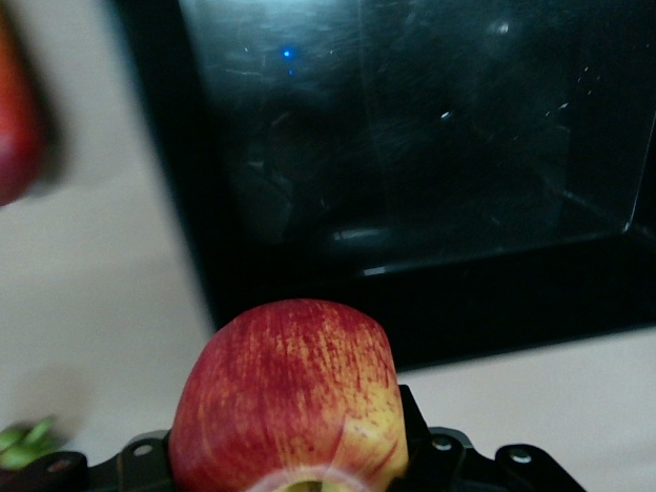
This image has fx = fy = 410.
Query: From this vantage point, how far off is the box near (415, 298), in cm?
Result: Around 30.0 cm.
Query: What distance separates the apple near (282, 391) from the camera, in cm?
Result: Around 9.9 cm.
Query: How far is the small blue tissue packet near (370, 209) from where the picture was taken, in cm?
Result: I can't spot any small blue tissue packet.
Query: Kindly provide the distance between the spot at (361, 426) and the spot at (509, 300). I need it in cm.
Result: Around 22.2 cm.
